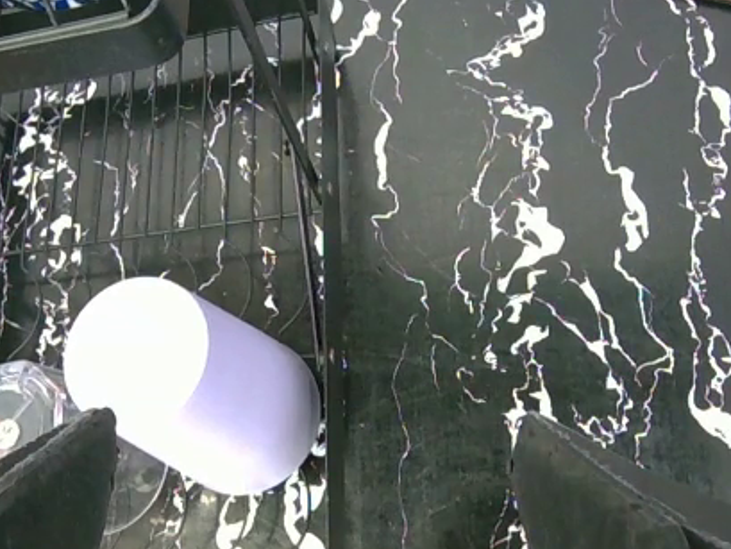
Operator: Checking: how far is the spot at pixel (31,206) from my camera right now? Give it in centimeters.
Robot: About 48.7 centimeters.
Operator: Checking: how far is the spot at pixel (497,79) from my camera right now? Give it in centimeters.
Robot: About 46.0 centimeters.
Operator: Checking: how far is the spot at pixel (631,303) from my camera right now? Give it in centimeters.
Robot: About 39.0 centimeters.
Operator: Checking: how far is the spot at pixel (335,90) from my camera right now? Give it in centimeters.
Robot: About 46.9 centimeters.
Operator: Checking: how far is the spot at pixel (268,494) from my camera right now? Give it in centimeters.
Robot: About 38.1 centimeters.
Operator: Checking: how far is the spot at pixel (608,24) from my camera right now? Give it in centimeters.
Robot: About 46.2 centimeters.
